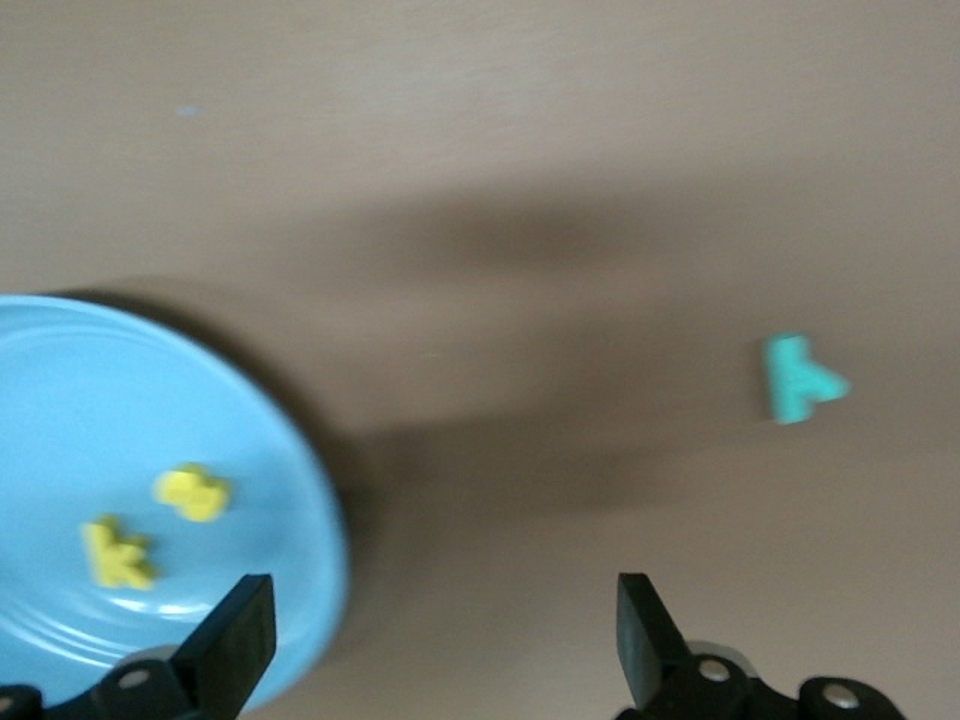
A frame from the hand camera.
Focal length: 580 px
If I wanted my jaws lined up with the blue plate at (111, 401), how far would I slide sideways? Something like 0.135 metres left.
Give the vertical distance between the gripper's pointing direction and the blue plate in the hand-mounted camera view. Move 0.043 metres up.
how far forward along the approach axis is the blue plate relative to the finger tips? I'd say 0.064 metres.
